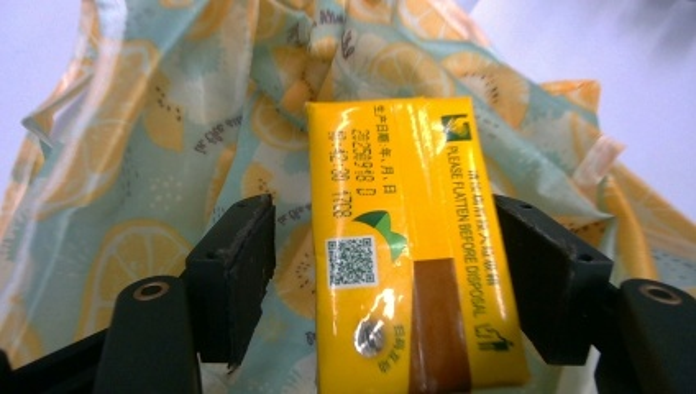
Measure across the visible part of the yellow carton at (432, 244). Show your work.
True span: about 3.6 cm
Endpoints: (316, 250), (501, 242)
Span in pixels = sqrt((501 - 316)^2 + (250 - 242)^2) = 185 px
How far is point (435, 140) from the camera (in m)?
0.075
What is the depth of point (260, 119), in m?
0.193
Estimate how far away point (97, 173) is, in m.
0.082
